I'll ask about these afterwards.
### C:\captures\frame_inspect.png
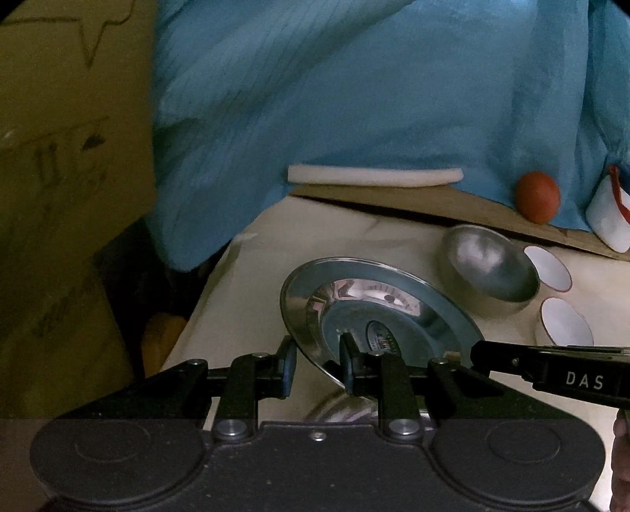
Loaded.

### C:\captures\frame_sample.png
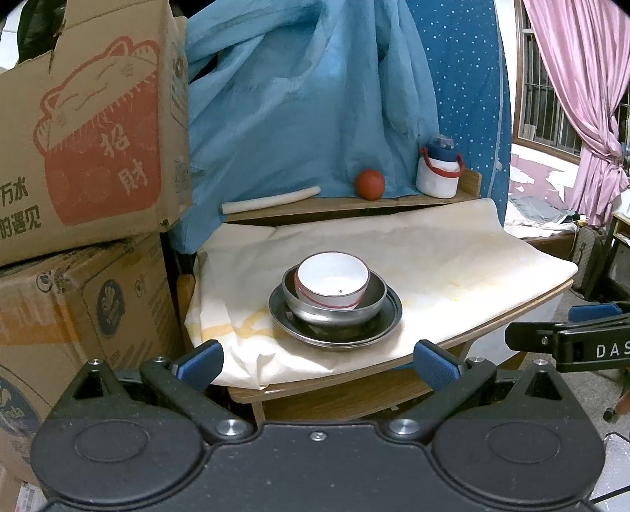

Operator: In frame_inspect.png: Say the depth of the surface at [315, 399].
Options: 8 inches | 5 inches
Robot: 8 inches
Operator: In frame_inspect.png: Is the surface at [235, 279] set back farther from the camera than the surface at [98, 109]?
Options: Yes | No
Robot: Yes
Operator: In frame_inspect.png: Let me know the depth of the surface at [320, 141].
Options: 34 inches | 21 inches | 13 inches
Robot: 13 inches
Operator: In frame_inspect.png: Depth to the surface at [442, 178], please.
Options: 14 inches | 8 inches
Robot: 14 inches
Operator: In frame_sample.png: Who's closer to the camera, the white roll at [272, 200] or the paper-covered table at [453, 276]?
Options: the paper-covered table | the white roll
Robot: the paper-covered table
